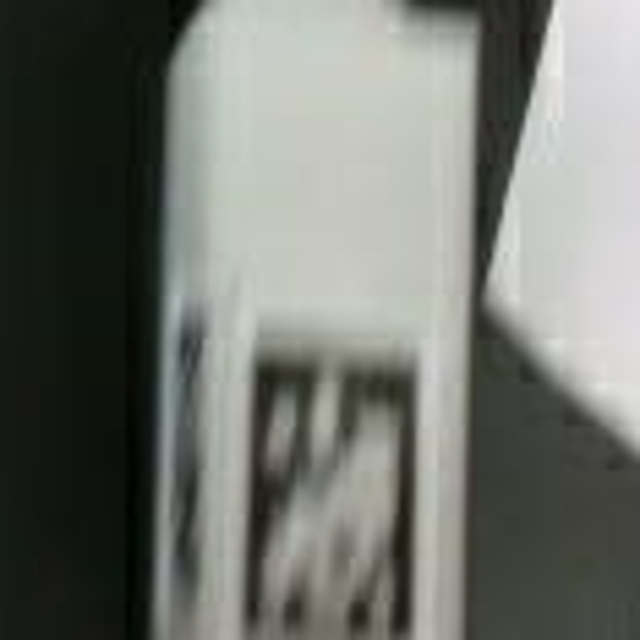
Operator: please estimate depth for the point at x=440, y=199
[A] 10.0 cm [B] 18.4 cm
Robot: A
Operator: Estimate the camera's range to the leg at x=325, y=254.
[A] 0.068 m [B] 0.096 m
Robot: B
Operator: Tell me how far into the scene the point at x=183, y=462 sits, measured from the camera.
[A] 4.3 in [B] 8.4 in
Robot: A
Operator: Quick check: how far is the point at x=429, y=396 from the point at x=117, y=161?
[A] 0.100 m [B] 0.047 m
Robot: B
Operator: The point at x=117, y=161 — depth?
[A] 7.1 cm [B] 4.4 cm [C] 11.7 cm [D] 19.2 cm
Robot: C
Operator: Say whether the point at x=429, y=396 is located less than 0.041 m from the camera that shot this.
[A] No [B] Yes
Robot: A
